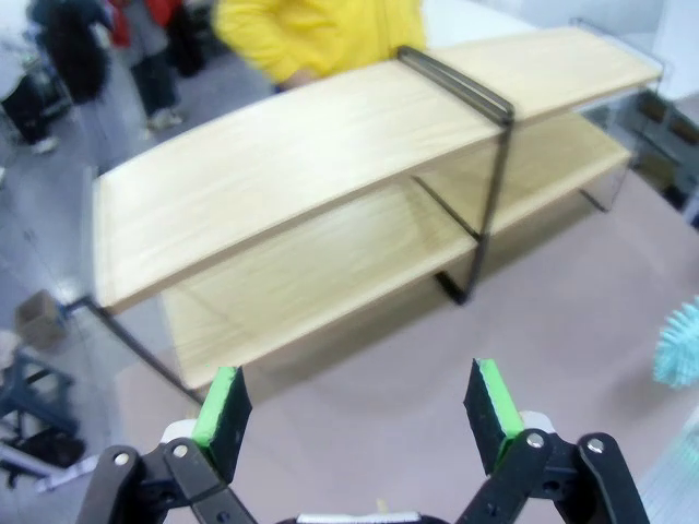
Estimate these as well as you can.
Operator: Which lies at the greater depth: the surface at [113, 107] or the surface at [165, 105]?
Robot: The surface at [165, 105].
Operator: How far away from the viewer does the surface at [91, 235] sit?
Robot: About 1.0 feet.
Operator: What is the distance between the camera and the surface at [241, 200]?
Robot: About 1.1 feet.
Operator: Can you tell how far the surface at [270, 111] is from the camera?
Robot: About 1.3 feet.
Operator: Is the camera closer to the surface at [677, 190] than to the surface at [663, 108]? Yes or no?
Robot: Yes.
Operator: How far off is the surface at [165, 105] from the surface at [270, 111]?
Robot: About 9.7 feet.
